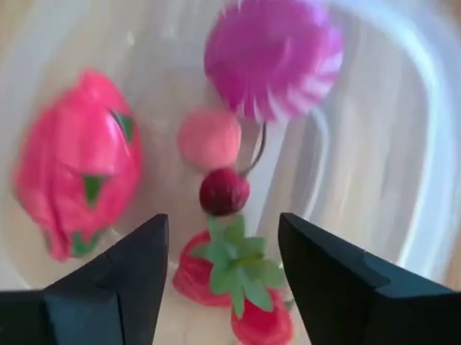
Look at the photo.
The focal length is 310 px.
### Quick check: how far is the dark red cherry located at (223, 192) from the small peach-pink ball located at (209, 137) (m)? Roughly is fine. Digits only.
0.03

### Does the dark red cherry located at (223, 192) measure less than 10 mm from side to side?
no

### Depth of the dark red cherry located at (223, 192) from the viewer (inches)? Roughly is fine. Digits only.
6

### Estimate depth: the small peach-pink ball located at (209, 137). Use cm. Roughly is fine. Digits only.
15

